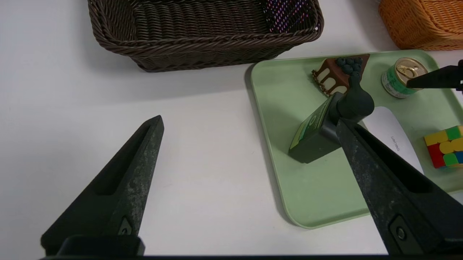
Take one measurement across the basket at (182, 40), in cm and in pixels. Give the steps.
True size ≈ 28.1 cm
Opposite edges: (94, 35), (319, 35)
Apparent size = 319 − 94 = 225 px
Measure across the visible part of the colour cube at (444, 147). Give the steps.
True size ≈ 5.8 cm
Opposite edges: (443, 130), (447, 167)
Apparent size = √((447 − 443)² + (167 − 130)²) = 37 px
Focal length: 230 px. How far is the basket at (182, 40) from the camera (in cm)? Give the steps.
Distance = focal length × true size / apparent size = 230 × 28.1 / 225 = 28.7 cm
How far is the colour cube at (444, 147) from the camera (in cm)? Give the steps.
Distance = focal length × true size / apparent size = 230 × 5.8 / 37 = 36.1 cm
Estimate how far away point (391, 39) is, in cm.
47.6
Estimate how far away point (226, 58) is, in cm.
36.2
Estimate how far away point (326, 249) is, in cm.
31.1
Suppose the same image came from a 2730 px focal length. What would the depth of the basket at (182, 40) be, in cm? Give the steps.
Distance = focal length × true size / apparent size = 2730 × 28.1 / 225 = 340.9 cm
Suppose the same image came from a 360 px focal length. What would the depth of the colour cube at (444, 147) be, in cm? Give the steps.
Distance = focal length × true size / apparent size = 360 × 5.8 / 37 = 56.4 cm
